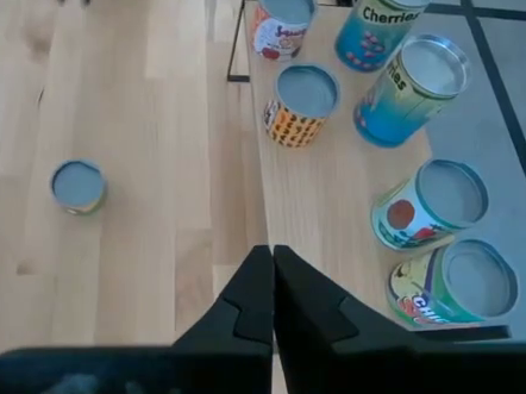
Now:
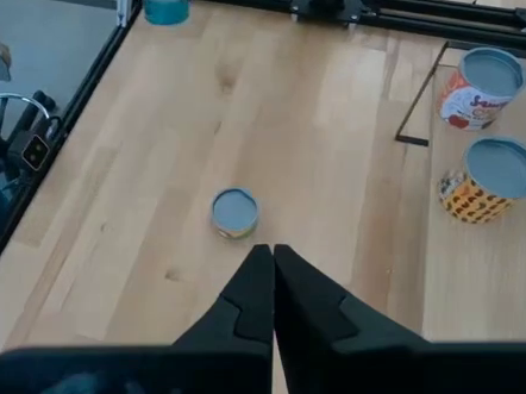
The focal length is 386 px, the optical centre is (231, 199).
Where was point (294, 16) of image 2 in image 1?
out of view
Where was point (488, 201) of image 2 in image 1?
[302, 124]
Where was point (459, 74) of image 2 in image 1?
[261, 6]
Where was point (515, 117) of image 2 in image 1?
[315, 42]
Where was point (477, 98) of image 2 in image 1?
[280, 28]
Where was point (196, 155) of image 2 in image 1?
[22, 132]
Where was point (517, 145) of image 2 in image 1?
[317, 68]
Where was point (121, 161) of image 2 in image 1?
out of view
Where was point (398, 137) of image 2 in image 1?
[229, 78]
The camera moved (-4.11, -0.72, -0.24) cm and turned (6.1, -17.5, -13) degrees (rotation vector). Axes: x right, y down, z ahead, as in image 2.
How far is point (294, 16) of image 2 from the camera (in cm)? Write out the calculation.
In image 1: out of view, so can't triangulate
Depth by eye: about 72.7 cm
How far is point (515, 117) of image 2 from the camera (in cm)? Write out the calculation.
In image 1: (315, 42)
Lens distortion: small
Without the rotation = (315, 42) rotated by (-6.1, 17.5, 13) degrees = (479, 109)
Disparity in x = 479 - 515 = -36 px
Pixels from centre = 479 - 231 = 248 px
Depth = (focal length * move right - pixels from centre * move ahead) / disparity = (386 * (-4.11) - 248 * (-0.24)) / (-36) = (-1586.46 - (-59.52)) / (-36) = -1526.94 / (-36) = 42.4 cm
